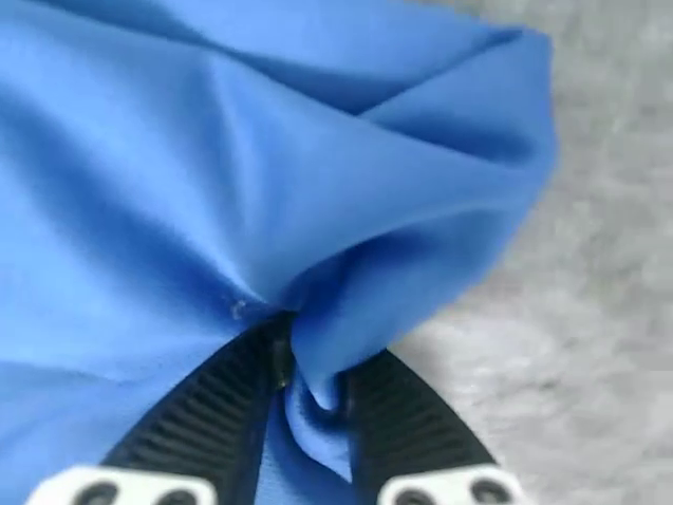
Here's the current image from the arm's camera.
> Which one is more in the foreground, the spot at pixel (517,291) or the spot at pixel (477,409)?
spot at pixel (517,291)
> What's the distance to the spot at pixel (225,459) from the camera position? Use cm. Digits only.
8.4
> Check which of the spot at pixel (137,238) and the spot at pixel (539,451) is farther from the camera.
spot at pixel (539,451)
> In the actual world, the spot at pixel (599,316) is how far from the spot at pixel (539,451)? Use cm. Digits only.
5.8
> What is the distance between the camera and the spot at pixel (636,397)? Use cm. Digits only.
13.0
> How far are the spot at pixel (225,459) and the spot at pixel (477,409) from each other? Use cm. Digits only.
7.8
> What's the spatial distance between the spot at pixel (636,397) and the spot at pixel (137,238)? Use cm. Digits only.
13.7
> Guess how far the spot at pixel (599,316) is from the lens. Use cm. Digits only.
11.2
